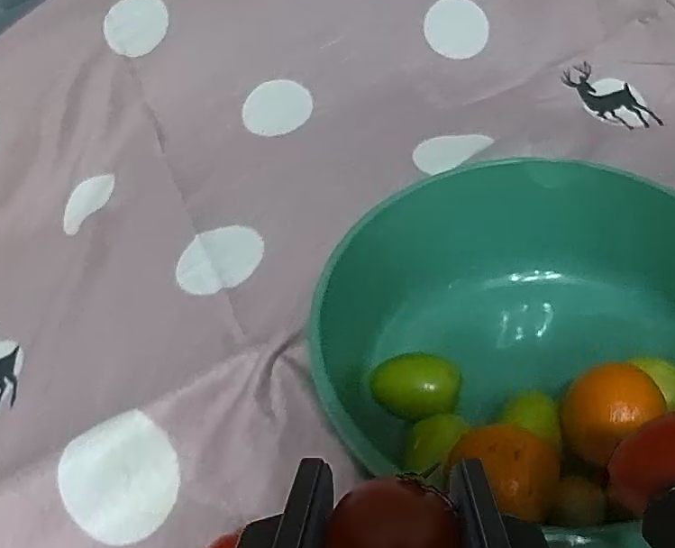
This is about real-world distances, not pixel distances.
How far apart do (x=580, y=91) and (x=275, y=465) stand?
460mm

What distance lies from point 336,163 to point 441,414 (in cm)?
26.4

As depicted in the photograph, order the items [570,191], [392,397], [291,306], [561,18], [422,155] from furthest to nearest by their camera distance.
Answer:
1. [561,18]
2. [422,155]
3. [291,306]
4. [570,191]
5. [392,397]

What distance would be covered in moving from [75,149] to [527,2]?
0.478 meters

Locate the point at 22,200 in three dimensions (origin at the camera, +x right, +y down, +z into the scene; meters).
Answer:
(-0.319, -0.080, 0.494)

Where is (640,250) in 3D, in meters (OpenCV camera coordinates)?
(0.164, -0.016, 0.271)

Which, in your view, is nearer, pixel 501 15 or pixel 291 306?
pixel 291 306

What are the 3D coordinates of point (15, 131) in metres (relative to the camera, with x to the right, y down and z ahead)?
(-0.323, -0.149, 0.477)

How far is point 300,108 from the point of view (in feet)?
1.691

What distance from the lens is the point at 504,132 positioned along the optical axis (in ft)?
1.491

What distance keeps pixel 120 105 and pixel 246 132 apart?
135 mm

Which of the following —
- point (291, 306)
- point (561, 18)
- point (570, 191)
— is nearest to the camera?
point (570, 191)

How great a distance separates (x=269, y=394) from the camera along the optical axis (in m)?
0.265

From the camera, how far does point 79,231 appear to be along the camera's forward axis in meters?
0.454

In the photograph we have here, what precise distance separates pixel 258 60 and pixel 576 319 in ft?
1.316

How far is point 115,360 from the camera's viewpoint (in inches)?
13.25

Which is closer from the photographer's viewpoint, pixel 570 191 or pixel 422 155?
pixel 570 191

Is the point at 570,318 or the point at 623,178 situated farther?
the point at 570,318

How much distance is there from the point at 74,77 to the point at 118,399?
35.1cm

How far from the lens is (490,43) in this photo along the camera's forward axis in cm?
52.3

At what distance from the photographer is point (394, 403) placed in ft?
0.836

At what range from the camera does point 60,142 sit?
495 millimetres

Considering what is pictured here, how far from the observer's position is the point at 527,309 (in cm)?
29.8
